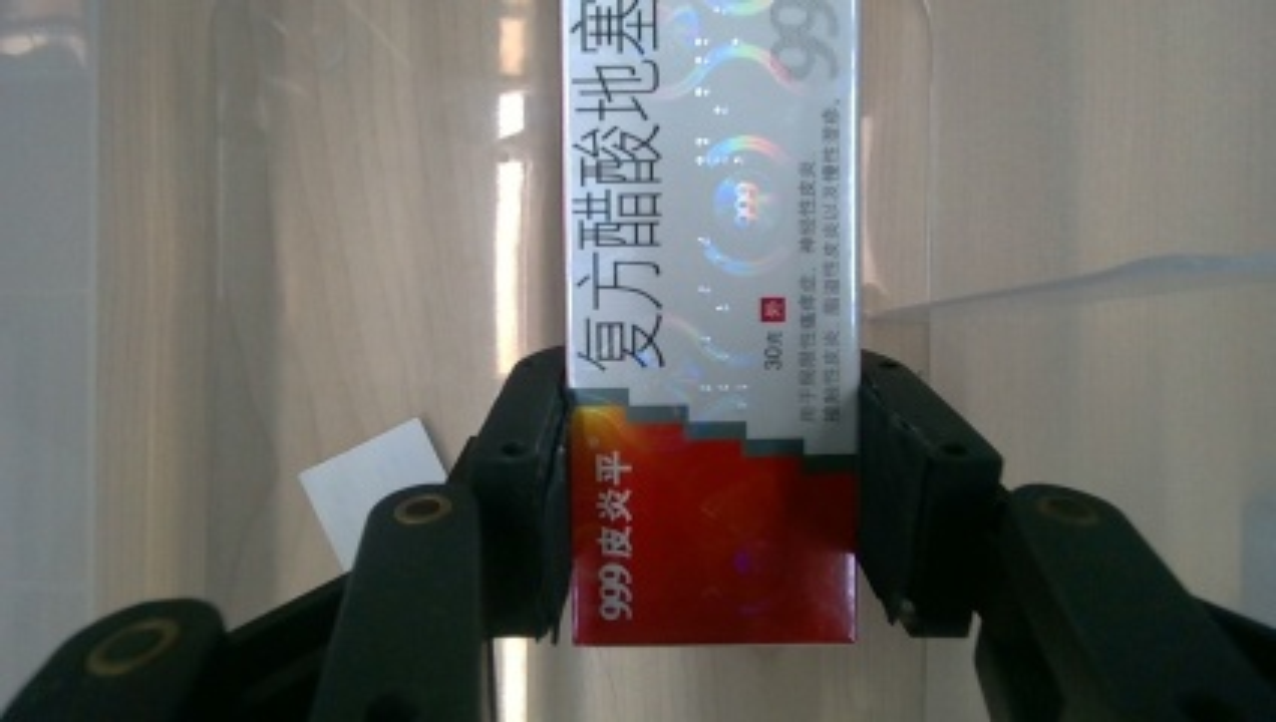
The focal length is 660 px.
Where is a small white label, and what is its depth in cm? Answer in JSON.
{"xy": [392, 461], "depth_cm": 15.9}
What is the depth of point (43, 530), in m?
0.162
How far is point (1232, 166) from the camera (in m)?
0.156
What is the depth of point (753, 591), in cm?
8.7
